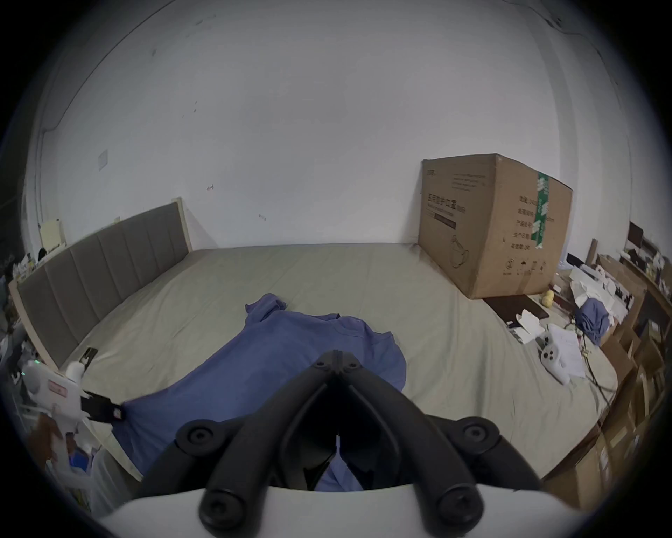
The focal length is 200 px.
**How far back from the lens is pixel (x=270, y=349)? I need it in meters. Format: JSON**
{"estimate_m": 0.415}

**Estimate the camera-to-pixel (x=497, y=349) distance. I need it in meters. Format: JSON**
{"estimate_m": 0.382}

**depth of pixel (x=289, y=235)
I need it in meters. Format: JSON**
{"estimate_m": 1.141}

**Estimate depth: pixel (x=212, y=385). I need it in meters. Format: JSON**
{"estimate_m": 0.317}

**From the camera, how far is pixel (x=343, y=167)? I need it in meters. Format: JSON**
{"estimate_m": 0.978}

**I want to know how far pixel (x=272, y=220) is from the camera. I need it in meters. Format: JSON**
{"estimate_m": 1.104}

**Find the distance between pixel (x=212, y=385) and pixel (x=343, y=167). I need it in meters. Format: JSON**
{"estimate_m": 1.067}

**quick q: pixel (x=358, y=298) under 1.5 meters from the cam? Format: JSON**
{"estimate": true}

